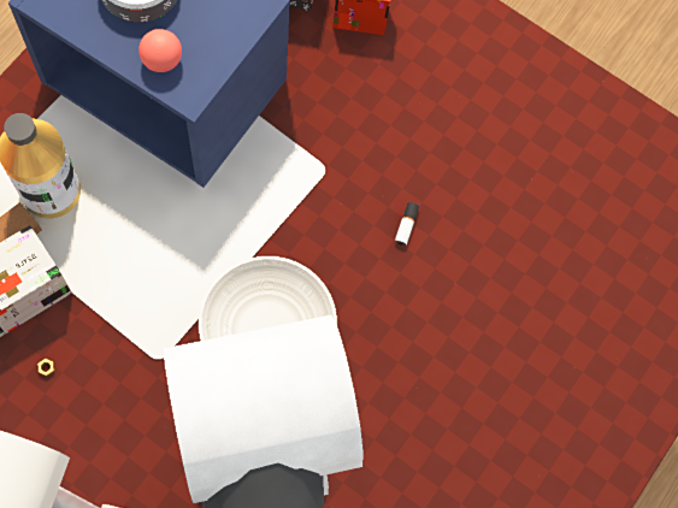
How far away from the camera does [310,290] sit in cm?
125.9

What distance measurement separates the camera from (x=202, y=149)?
122.0cm

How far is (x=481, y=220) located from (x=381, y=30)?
26.7 cm

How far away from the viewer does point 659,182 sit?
135.0cm

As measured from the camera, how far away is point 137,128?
4.318 feet

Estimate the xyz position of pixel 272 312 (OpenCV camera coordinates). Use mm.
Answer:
(-75, 66, 1266)

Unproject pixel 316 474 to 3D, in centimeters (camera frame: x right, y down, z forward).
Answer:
(-1.5, 14.4, 73.3)

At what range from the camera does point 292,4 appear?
4.548 ft

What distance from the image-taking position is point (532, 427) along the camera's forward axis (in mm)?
1247

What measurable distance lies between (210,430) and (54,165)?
0.56 m

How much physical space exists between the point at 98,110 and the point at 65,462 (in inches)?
28.37

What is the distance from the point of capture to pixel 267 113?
4.419ft

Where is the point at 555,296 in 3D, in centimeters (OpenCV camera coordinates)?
(24.9, 4.9, 129.7)

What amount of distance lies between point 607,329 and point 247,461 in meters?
0.69

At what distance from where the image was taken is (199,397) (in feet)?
2.30

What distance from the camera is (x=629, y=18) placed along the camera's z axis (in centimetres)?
217.5
